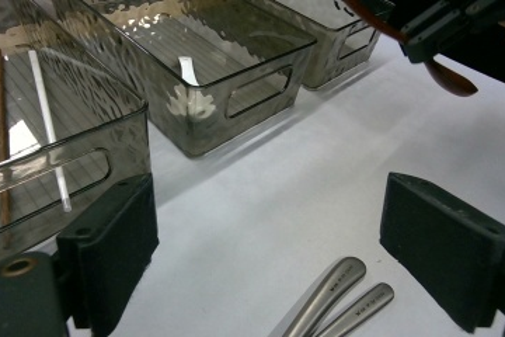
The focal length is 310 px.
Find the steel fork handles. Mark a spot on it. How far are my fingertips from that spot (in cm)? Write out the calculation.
Where the fingertips would meet: at (271, 188), depth: about 11.4 cm
Steel fork handles: at (331, 289), depth: about 21.2 cm
Ahead = object depth - fingertip depth = 21.2 - 11.4 = 9.8 cm
Right of the fingertips: about 5.1 cm
Down from the fingertips: about 7.7 cm
Distance = sqrt(ahead^2 + right^2 + down^2) = sqrt(9.8^2 + 5.1^2 + 7.7^2) = 13.5 cm
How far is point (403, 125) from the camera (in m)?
0.355
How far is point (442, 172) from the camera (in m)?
0.313
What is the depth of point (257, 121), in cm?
30.9
